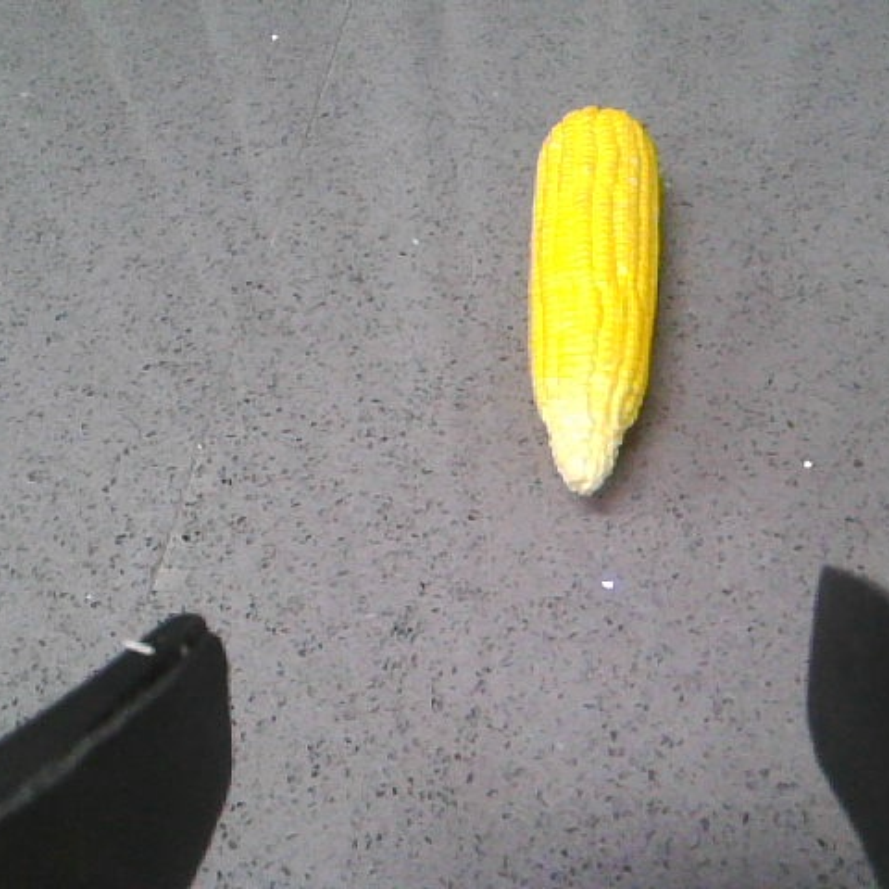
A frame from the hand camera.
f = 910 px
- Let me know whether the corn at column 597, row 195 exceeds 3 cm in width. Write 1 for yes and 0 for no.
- 1
